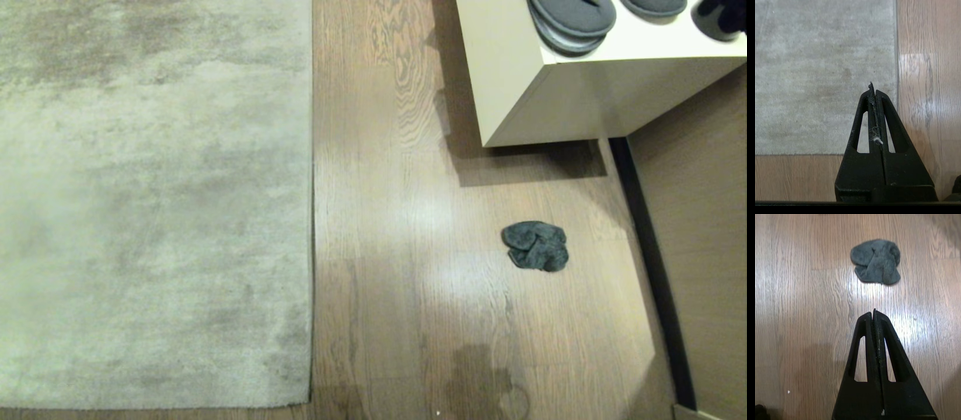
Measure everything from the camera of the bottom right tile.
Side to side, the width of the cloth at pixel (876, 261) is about 14.7 centimeters.
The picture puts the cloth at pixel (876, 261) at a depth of 57.3 centimeters.
